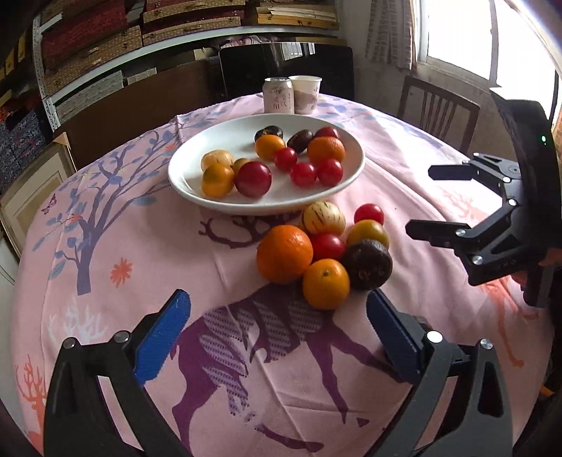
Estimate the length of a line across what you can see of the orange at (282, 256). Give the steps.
Real size ≈ 4.5 cm
Endpoints: (267, 279), (301, 230)
Apparent size = √((301 - 267)² + (279 - 230)²) = 60 px
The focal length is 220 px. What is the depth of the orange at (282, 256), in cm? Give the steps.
Depth = focal length × real size / apparent size = 220 × 4.5 / 60 = 16.5 cm
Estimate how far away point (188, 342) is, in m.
0.14
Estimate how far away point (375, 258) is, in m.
0.14
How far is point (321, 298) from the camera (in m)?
0.14
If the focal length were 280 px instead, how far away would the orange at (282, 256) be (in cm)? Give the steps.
Depth = focal length × real size / apparent size = 280 × 4.5 / 60 = 21.0 cm
